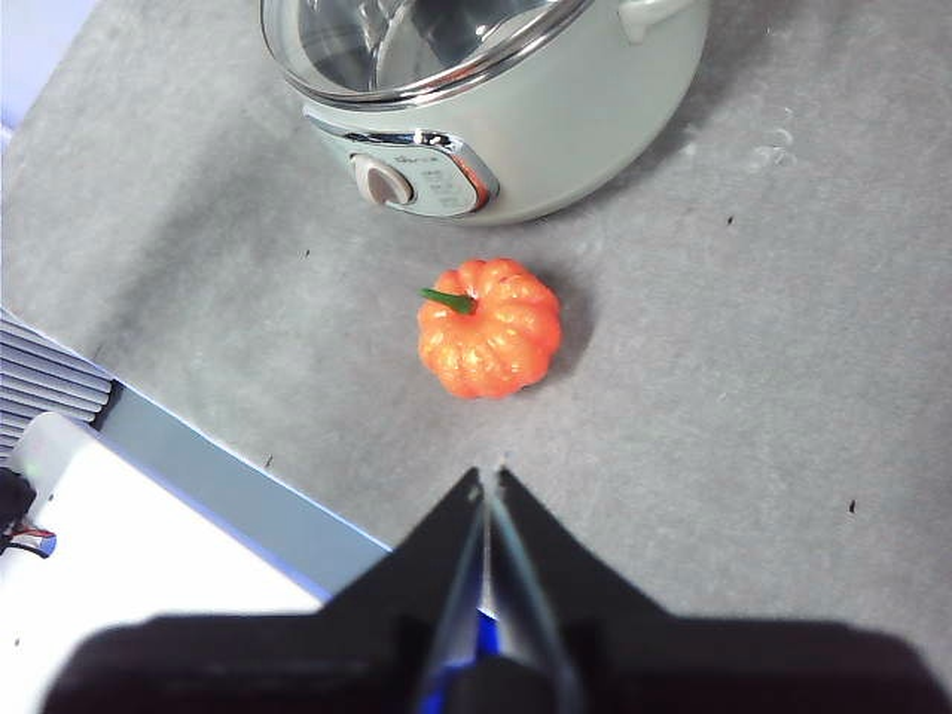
The approach-axis offset between the TCP and the lid is 39.9 cm.
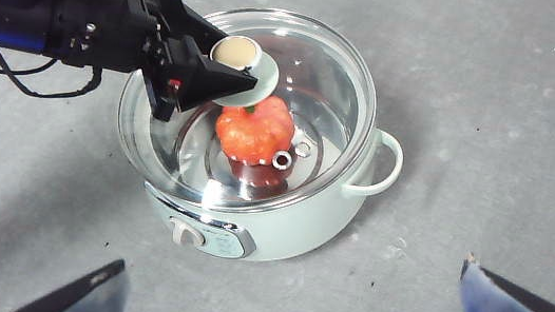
The approach-axis offset between the TCP and the pot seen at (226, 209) is 25.2 cm.
